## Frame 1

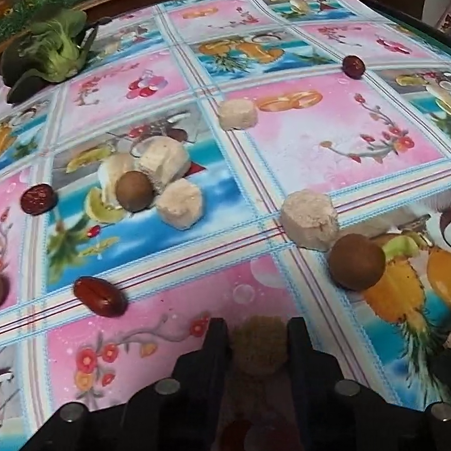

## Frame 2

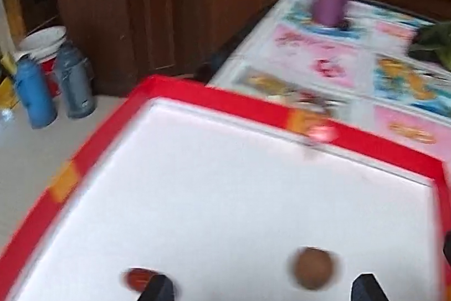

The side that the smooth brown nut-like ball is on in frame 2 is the right.
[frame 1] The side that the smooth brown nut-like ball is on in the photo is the right.
